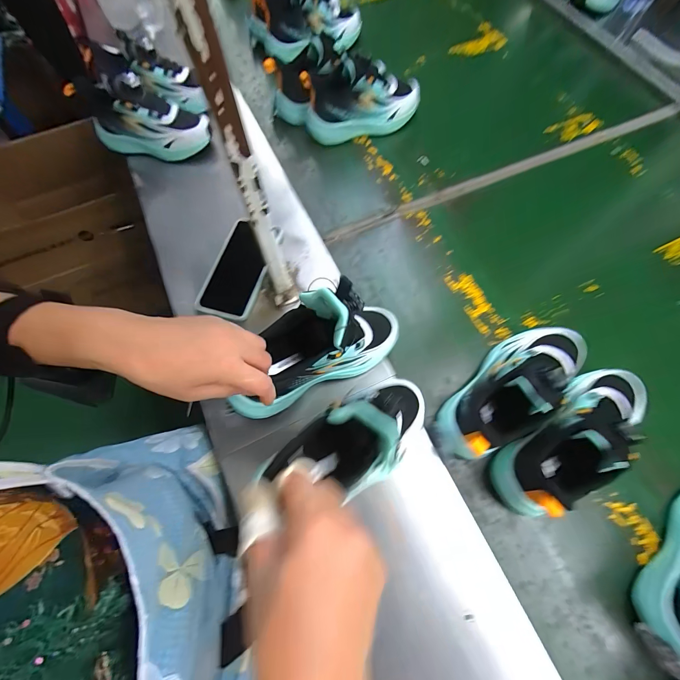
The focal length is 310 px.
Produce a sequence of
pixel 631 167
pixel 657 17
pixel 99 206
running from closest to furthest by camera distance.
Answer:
pixel 631 167 < pixel 99 206 < pixel 657 17

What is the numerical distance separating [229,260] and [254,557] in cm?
39.9

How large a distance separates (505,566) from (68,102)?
1.711 m

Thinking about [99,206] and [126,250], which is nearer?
[99,206]

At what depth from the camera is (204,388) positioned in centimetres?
25.4

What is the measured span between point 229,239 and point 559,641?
64.0cm

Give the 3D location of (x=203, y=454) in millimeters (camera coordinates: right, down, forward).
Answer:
(-176, 147, 404)

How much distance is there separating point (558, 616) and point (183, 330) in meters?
0.474

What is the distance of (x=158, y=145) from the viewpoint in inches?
20.49

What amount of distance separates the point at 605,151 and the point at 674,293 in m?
0.295

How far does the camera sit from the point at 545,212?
58.9 centimetres

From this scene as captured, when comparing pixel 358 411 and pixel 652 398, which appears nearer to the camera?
pixel 358 411

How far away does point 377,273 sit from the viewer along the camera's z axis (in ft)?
1.581

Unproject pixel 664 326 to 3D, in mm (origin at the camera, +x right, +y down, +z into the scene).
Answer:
(487, -20, 470)

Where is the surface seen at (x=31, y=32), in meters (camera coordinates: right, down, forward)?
(-0.753, -0.750, 0.765)

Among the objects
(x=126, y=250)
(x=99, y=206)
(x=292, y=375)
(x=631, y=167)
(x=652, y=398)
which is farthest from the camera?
(x=126, y=250)

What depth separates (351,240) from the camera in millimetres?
516

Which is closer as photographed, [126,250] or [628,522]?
[628,522]

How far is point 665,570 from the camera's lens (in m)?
0.324

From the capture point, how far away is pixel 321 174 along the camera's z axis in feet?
1.884

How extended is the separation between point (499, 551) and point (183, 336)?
40.2 cm

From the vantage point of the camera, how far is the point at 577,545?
0.361 metres

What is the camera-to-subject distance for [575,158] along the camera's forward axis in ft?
1.881
